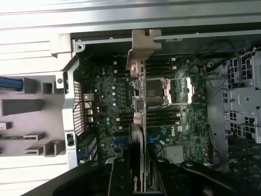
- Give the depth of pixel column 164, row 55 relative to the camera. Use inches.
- 15.6 inches
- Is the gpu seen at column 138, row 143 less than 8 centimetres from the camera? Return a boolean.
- false
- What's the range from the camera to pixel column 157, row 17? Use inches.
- 16.5 inches
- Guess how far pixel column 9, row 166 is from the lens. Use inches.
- 16.5 inches
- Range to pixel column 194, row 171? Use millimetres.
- 93 millimetres
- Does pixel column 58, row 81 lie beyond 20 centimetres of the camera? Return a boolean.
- true
